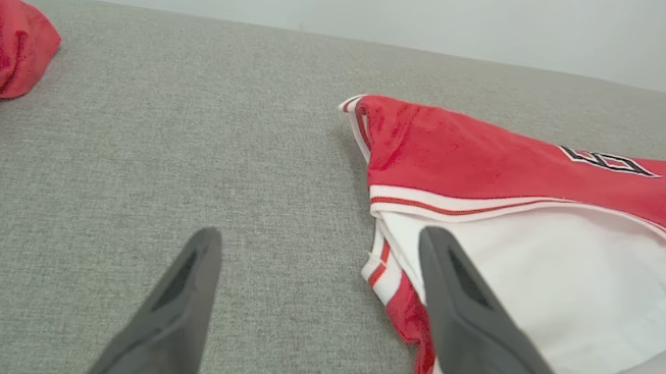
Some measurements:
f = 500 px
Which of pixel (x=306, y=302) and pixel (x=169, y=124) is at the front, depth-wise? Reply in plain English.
Pixel (x=306, y=302) is nearer.
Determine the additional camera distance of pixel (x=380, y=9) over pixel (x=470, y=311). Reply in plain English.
by 58.4 cm
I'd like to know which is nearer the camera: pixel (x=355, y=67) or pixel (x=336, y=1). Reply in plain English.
Going with pixel (x=355, y=67).
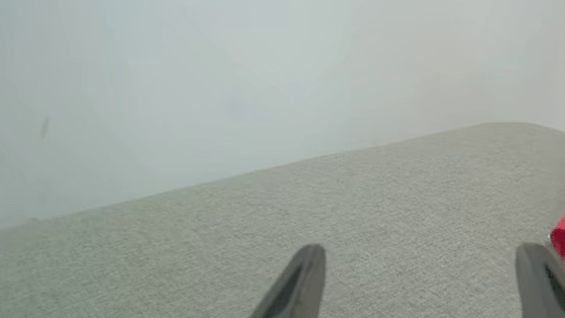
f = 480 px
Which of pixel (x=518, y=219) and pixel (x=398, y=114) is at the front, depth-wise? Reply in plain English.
Pixel (x=518, y=219) is nearer.
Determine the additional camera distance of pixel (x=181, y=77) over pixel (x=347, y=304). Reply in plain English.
by 34.4 cm
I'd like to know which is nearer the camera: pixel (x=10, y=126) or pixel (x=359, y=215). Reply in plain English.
Going with pixel (x=359, y=215).
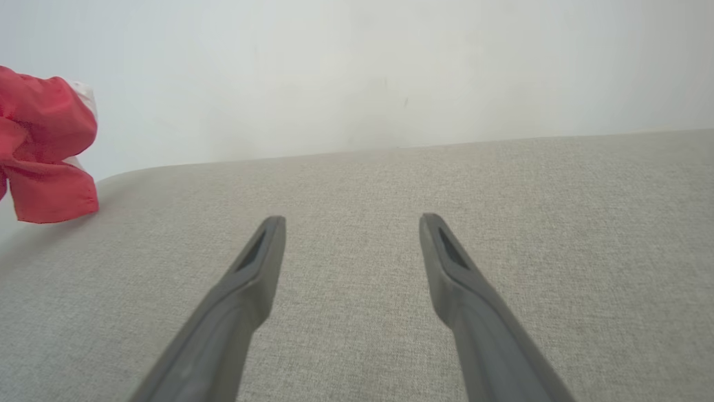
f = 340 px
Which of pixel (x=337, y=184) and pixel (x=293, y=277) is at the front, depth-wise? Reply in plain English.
Pixel (x=293, y=277) is nearer.
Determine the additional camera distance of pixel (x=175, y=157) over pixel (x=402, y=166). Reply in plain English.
by 47.8 cm
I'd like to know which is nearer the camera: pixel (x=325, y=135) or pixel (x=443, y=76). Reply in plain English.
Going with pixel (x=443, y=76).
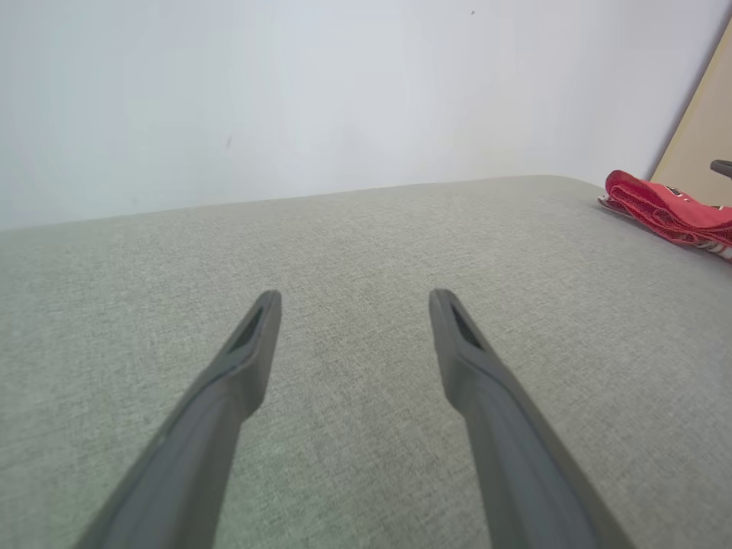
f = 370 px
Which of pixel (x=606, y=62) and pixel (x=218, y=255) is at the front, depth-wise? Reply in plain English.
Pixel (x=218, y=255) is nearer.
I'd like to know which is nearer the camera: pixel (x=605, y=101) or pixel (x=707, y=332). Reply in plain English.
Going with pixel (x=707, y=332).
